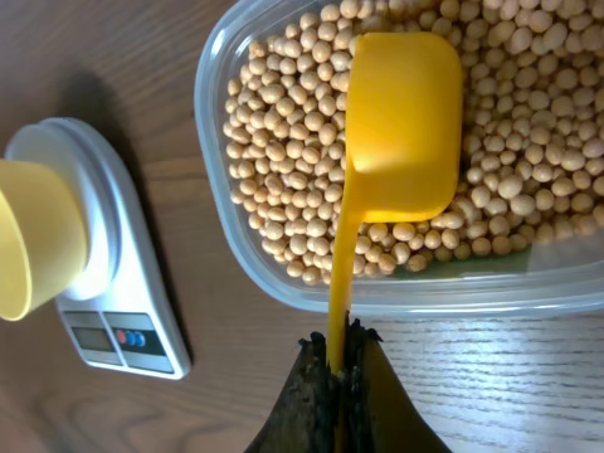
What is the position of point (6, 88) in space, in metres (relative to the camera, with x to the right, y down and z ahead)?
(-0.280, -0.131, 0.402)

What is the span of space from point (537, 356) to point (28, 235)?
29.6cm

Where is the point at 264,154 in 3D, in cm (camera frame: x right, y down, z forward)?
(-1.4, -2.8, 15.7)

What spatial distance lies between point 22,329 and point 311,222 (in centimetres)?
52.5

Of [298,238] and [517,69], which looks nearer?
[517,69]

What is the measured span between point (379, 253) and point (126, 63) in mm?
248

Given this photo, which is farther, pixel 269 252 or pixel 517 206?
pixel 269 252

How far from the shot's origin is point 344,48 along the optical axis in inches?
5.53

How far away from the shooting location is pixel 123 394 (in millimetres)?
417

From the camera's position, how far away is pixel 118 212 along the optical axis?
30.2 cm

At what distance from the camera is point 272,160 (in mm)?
156

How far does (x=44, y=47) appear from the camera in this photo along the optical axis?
13.75 inches

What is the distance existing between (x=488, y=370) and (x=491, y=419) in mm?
28

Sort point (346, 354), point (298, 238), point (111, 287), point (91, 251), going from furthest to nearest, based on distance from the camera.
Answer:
point (111, 287)
point (91, 251)
point (298, 238)
point (346, 354)

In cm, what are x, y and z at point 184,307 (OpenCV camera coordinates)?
(-9.1, 6.3, 32.4)

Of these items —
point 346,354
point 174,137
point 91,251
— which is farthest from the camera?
point 91,251

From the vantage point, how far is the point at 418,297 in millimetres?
133

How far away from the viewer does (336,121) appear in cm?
14.5

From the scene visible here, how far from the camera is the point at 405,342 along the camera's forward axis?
22.0 centimetres

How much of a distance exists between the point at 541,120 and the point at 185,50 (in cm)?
21.7

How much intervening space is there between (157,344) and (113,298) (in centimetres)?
5.3

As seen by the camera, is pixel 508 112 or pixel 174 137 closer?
pixel 508 112

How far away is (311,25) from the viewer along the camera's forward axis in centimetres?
14.1
